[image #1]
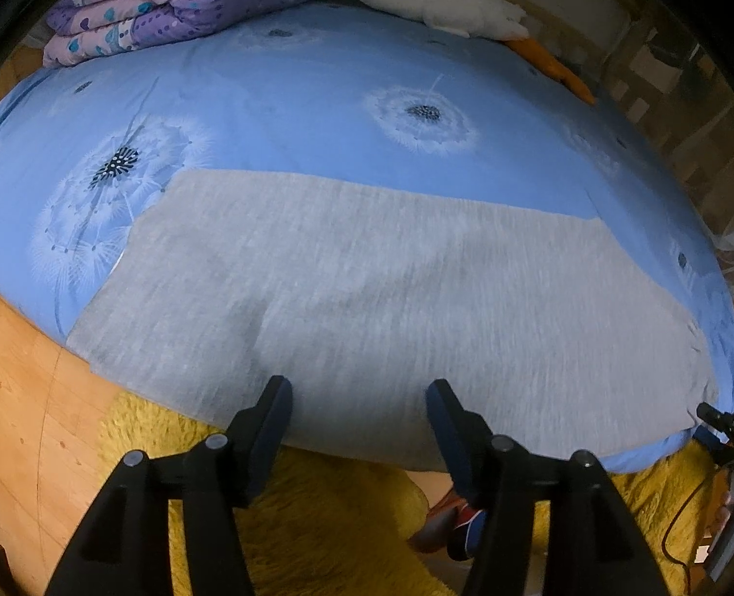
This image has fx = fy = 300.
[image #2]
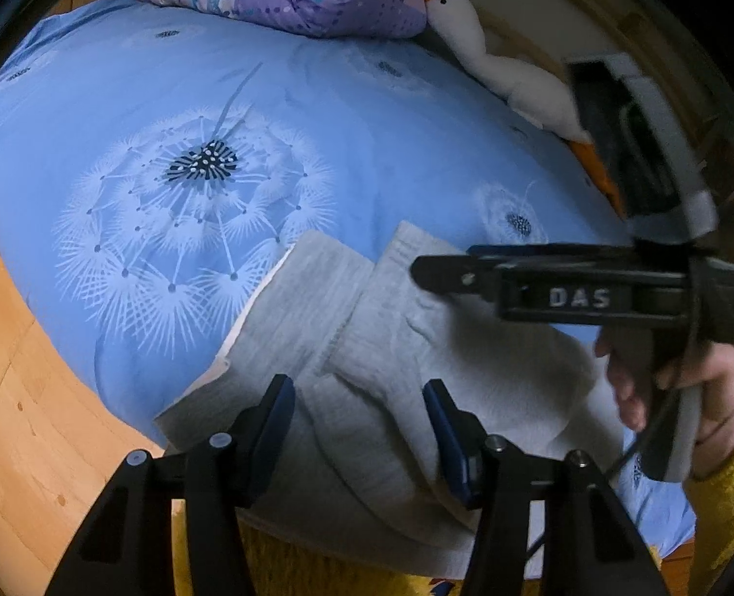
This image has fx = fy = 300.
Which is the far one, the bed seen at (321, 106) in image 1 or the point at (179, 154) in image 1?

the bed seen at (321, 106) in image 1

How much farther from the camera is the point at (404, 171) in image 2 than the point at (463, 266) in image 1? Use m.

0.067 m

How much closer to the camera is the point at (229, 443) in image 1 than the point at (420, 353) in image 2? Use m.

0.073 m

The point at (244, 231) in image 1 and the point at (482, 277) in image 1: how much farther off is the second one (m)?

0.025 m

